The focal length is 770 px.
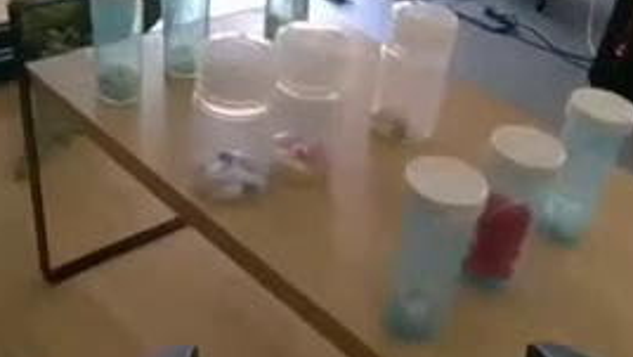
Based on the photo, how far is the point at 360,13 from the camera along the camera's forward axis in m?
3.130

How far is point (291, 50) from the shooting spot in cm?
31.3

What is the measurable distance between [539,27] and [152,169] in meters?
3.168

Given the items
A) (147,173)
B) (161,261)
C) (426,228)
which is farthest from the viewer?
(161,261)

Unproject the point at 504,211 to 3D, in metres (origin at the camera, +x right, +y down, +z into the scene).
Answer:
(0.068, 0.012, 0.278)

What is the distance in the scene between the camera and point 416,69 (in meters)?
0.361

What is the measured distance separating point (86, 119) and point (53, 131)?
26.8 cm

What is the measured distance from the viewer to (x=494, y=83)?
277.2cm

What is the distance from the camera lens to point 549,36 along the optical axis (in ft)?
10.473

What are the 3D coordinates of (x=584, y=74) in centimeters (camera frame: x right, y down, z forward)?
(101.6, -38.9, 295.5)

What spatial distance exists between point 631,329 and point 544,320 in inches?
1.36

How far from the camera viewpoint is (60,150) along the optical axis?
1.961 feet

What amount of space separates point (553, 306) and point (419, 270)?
0.074m

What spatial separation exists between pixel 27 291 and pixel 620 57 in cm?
269.3

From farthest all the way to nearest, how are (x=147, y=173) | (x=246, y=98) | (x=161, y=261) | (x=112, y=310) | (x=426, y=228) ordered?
1. (x=161, y=261)
2. (x=112, y=310)
3. (x=147, y=173)
4. (x=246, y=98)
5. (x=426, y=228)

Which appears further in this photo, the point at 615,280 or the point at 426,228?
the point at 615,280

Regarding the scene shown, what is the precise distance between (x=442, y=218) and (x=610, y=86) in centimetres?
282.9

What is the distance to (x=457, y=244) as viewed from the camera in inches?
9.82

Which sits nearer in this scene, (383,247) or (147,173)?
(383,247)

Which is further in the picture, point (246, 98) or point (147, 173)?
point (147, 173)

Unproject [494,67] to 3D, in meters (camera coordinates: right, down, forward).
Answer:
(0.660, -0.405, 2.885)

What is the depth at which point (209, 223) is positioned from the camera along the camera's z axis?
12.36 inches

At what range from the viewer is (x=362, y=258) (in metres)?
0.304
